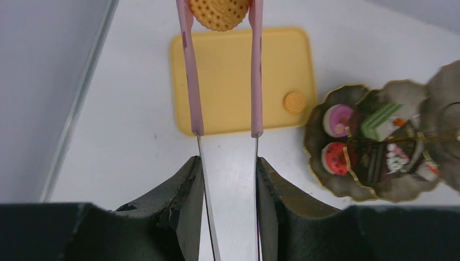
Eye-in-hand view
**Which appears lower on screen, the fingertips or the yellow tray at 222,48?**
the fingertips

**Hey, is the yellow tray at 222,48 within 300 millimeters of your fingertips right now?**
nope

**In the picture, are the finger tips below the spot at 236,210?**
nope

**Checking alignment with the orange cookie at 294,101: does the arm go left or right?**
right

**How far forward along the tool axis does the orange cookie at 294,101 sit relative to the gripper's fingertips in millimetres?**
304 millimeters

